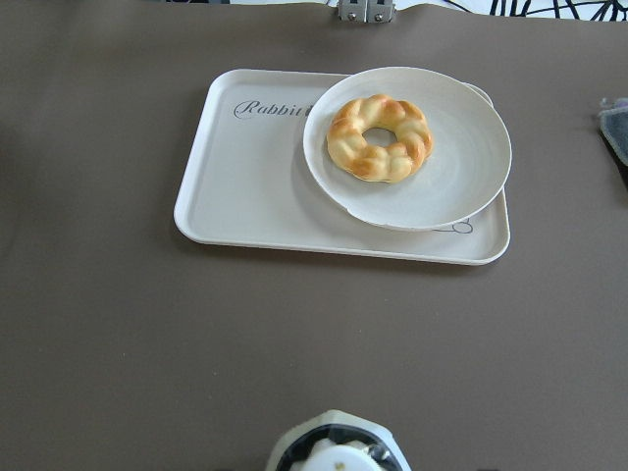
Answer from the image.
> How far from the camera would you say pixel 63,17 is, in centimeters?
roughly 57.8 cm
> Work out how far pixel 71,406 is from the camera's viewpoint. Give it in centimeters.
roughly 34.9 cm
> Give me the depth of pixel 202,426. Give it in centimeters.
roughly 34.1 cm
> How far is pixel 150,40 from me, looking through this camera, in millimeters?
roughly 553 mm
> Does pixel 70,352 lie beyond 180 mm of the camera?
yes
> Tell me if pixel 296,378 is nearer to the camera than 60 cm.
yes
